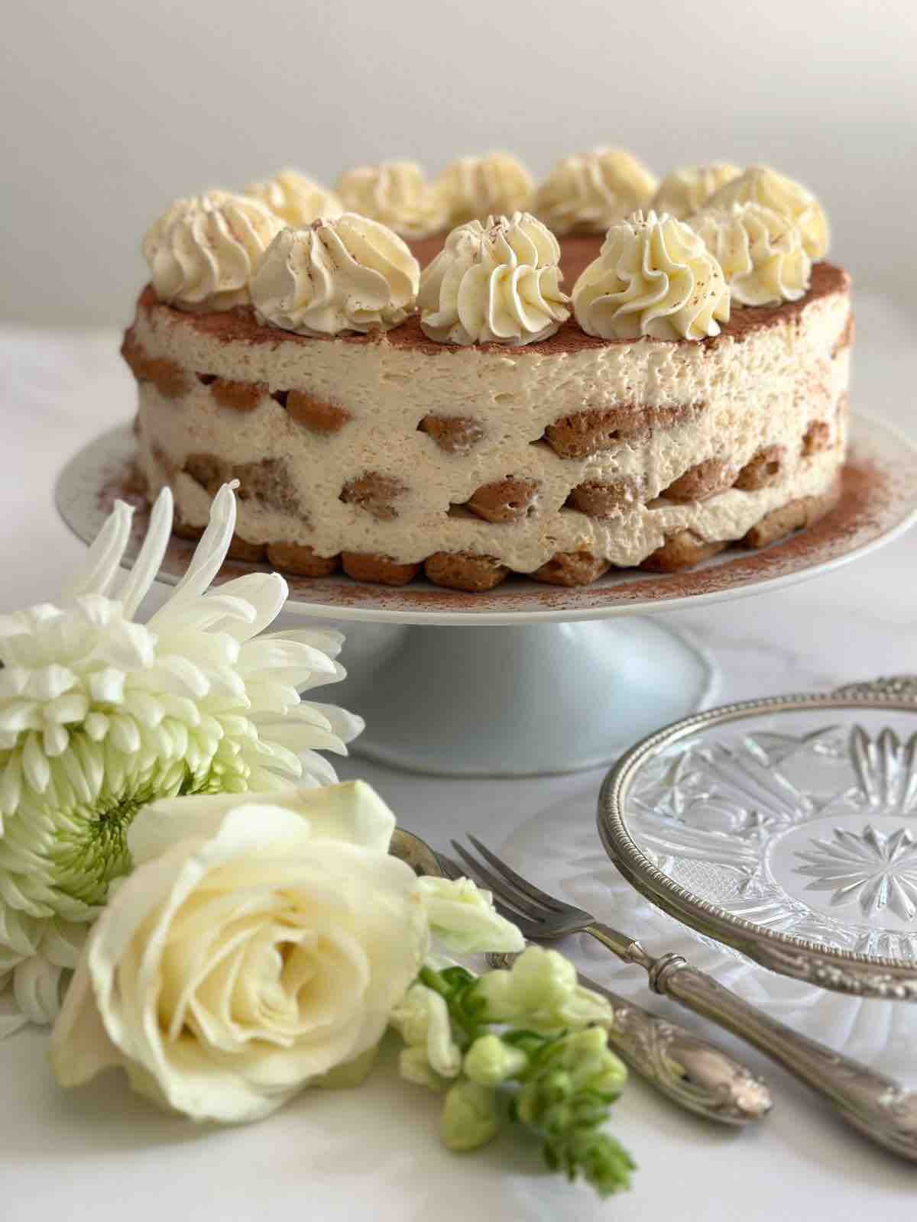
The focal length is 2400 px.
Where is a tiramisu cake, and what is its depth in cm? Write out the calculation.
Pixel: (495, 370)
Opposite edges: (134, 370), (847, 364)
Span in the image = sqrt((847 - 134)**2 + (370 - 364)**2) = 713 px
Physical span ~ 21.8 cm
Depth = focal length * physical span / span in the image = 2400 * 21.8 / 713 = 73.4 cm
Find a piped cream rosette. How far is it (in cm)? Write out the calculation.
Pixel: (336, 278)
Opposite edges: (252, 286), (419, 270)
Span in the image = sqrt((419 - 252)**2 + (286 - 270)**2) = 168 px
Physical span ~ 5.1 cm
Depth = focal length * physical span / span in the image = 2400 * 5.1 / 168 = 72.9 cm
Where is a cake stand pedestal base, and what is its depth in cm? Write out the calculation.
Pixel: (515, 694)
Opposite edges: (335, 702), (709, 683)
Span in the image = sqrt((709 - 335)**2 + (702 - 683)**2) = 374 px
Physical span ~ 12.3 cm
Depth = focal length * physical span / span in the image = 2400 * 12.3 / 374 = 78.9 cm
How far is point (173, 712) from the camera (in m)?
0.60
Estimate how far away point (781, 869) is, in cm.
66.9
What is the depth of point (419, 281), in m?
0.74
